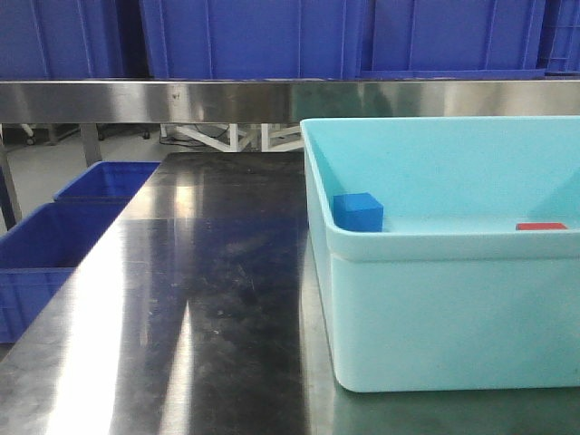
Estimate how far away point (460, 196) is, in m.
0.441
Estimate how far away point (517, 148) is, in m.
0.426
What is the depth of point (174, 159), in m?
0.657
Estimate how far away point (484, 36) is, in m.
0.795
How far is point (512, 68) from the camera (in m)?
0.800
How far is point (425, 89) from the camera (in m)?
0.630
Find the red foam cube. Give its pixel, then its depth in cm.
(525, 226), 44.1 cm
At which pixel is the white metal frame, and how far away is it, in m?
(231, 137), 2.885 m
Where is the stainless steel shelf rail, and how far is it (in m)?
(119, 101), 0.639 m
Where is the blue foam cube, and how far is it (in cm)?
(362, 211), 38.2 cm
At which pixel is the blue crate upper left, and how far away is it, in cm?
(40, 39), 65.8 cm
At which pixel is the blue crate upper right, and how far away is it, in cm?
(401, 39), 78.5 cm
